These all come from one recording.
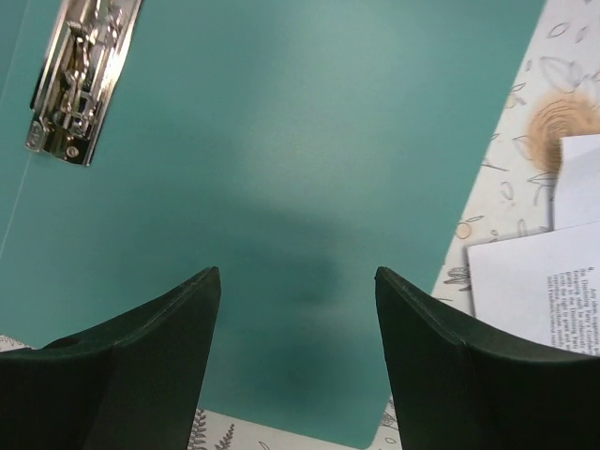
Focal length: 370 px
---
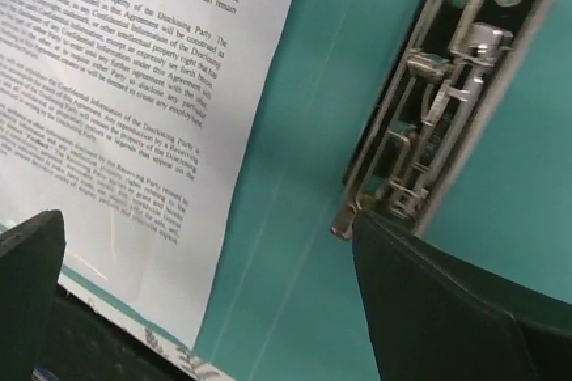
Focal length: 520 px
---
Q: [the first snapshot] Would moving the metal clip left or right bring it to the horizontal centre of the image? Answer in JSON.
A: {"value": "right"}
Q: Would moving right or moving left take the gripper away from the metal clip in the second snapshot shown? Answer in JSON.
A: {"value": "left"}
